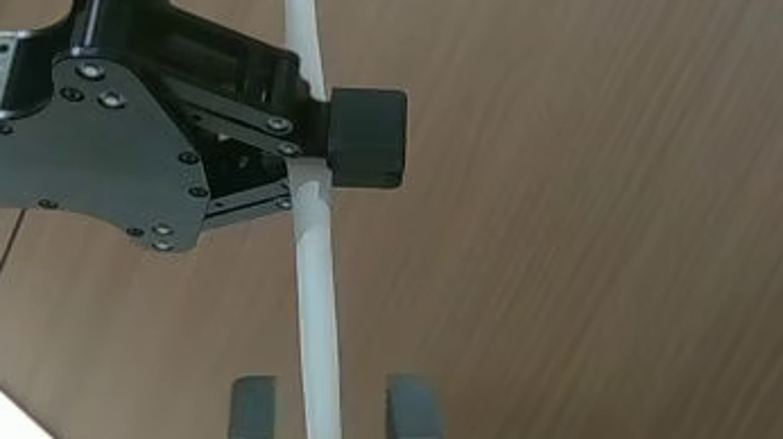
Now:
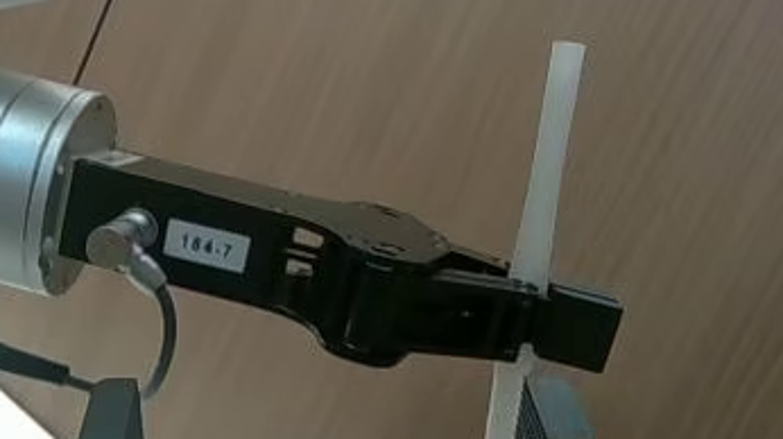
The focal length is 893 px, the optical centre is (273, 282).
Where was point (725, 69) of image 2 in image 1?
[725, 70]
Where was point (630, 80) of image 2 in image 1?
[630, 82]
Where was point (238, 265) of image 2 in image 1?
moved
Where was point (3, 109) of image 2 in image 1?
moved
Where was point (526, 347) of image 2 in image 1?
moved
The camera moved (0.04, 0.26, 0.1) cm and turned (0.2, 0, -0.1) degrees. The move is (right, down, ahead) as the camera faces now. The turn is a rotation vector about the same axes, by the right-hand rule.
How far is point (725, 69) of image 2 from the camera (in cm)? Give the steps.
Same point in image 1: (725, 70)
Lens distortion: small
Corrected for the turn = (725, 70) rotated by (-0.2, 0, 0.1) degrees = (725, 74)
Disparity in y = 74 − 69 = 5 px, too small to triangulate
Estimated depth ≈ 45.3 cm
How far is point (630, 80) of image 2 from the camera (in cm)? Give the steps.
Same point in image 1: (630, 82)
Lens distortion: small
Corrected for the turn = (630, 82) rotated by (-0.2, 0, 0.1) degrees = (630, 86)
Disparity in y = 86 − 80 = 6 px, too small to triangulate
Estimated depth ≈ 48.2 cm
